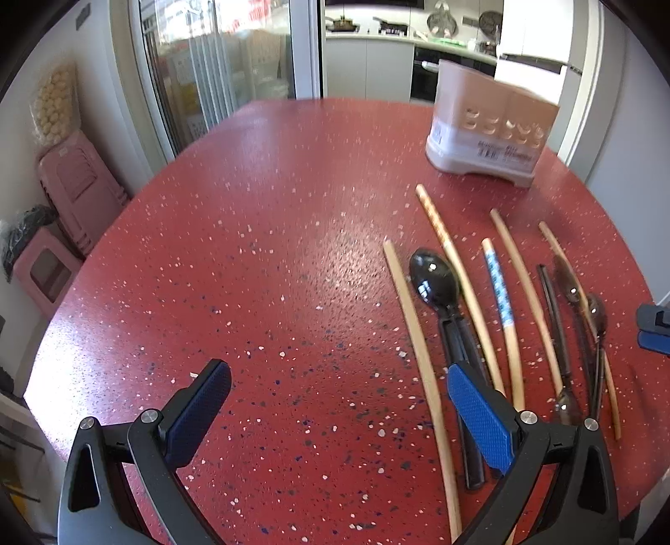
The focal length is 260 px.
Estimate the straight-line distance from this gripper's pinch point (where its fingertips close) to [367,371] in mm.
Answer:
22

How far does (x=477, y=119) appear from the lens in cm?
20.4

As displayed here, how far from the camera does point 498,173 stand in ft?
0.824

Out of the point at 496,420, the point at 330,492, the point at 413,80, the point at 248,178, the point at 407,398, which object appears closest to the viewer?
the point at 496,420

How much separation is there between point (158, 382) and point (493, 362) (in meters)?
0.212

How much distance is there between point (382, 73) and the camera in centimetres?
138.0

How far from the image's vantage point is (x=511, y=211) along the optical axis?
8.89 inches

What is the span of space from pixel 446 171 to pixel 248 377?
11.42 inches

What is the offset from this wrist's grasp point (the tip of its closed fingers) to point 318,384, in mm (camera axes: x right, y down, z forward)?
(-10, 18, 3)

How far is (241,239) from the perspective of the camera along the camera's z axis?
0.201 meters

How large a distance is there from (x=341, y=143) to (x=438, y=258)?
229mm

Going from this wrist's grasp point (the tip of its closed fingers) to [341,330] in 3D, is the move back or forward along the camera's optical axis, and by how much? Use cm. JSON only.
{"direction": "forward", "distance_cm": 2.2}

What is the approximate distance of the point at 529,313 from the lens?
0.504 ft

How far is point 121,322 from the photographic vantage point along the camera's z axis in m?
0.156

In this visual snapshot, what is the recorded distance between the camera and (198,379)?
0.083m

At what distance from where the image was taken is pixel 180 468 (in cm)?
10.0

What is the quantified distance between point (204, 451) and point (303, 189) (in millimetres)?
232

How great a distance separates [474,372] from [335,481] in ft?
0.279

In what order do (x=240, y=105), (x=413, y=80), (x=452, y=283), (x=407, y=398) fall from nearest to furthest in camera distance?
(x=407, y=398) → (x=452, y=283) → (x=240, y=105) → (x=413, y=80)

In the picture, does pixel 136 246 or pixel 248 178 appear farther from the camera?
pixel 248 178

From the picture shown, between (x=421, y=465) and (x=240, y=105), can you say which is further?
(x=240, y=105)

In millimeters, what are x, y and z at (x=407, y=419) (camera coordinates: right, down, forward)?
(37, 70, 120)

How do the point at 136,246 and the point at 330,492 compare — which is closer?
the point at 330,492

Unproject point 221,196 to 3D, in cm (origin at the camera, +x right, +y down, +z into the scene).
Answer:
(-12.3, -9.5, 24.3)

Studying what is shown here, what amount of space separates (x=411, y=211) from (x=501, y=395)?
17.9 cm

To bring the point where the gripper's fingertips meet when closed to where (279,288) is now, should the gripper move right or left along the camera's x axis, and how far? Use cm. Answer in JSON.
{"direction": "left", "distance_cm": 3.9}

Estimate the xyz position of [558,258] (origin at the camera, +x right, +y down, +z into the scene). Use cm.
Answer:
(21.2, -2.7, 18.0)
